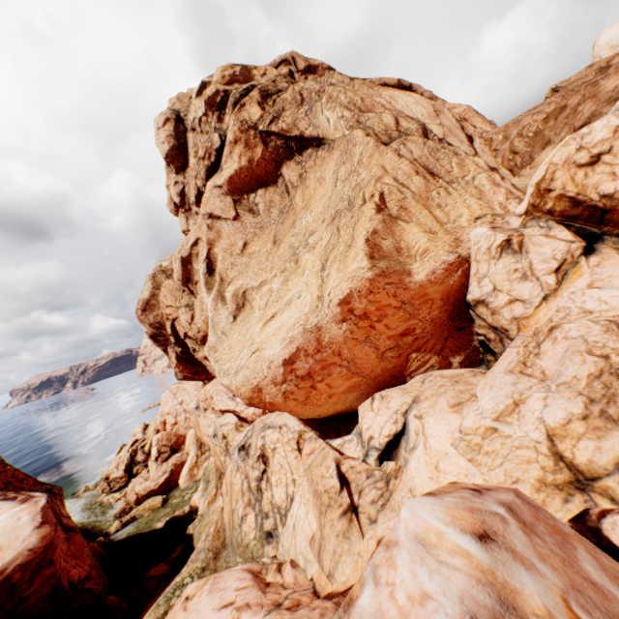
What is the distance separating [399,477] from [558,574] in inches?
316

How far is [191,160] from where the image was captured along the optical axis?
20.2 m

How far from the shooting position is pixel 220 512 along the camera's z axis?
16.8m

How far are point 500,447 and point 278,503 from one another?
31.9 ft

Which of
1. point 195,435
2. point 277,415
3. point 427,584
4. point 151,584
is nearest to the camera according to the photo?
point 427,584

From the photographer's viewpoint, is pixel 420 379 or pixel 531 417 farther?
pixel 420 379

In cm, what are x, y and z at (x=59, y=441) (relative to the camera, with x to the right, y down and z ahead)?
(-6427, 3394, 7956)

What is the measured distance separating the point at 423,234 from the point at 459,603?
12572 millimetres

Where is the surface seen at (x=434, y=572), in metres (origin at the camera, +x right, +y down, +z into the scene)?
(1.06, 2.23, 2.62)

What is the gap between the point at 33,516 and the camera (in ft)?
47.4

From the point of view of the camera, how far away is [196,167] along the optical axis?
65.3ft

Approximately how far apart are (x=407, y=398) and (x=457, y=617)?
8935mm

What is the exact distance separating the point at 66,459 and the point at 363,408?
77440mm

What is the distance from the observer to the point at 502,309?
1098 cm

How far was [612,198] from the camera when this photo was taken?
951cm

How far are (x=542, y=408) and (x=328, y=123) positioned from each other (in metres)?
18.1

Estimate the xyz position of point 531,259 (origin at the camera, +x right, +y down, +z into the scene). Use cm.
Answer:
(774, -174, 1080)

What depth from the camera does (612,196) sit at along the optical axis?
374 inches

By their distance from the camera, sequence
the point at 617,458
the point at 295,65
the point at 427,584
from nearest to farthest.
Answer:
the point at 427,584 → the point at 617,458 → the point at 295,65

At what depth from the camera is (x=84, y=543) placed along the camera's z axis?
1783cm

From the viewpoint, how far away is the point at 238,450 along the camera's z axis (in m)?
16.2

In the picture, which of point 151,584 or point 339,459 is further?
point 151,584

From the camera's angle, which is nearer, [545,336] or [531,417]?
[531,417]
